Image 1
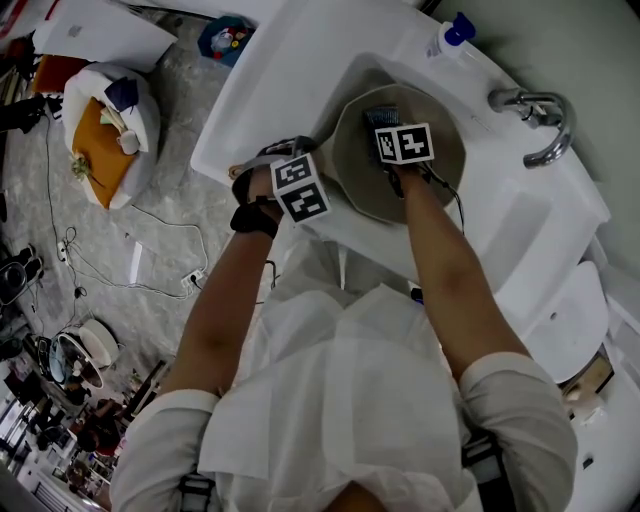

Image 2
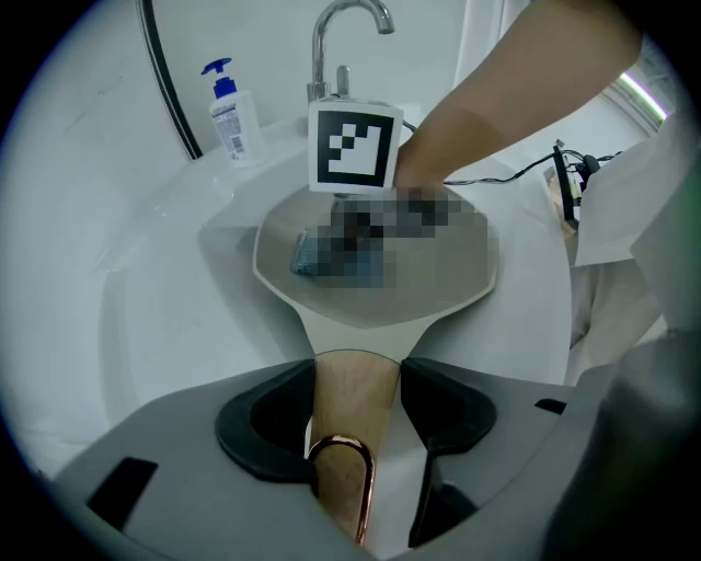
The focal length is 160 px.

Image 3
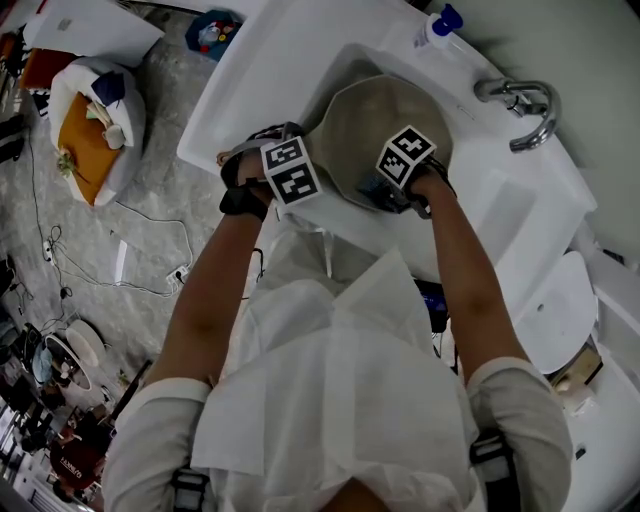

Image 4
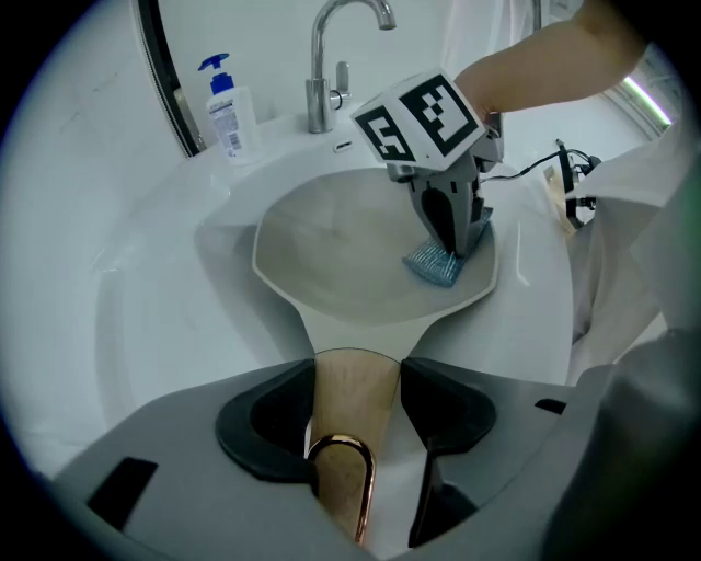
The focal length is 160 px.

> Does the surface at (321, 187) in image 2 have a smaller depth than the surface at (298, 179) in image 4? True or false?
true
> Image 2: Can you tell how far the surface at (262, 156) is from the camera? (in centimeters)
20.4
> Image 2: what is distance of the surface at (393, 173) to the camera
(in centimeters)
10.5
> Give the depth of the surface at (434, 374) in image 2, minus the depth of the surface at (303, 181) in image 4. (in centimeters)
-19.4
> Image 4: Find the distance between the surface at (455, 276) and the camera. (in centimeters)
17.9
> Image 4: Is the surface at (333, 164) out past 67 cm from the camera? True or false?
false
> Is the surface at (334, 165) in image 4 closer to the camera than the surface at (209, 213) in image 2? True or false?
false
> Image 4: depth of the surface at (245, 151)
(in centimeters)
18.2
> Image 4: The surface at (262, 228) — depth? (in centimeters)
18.8
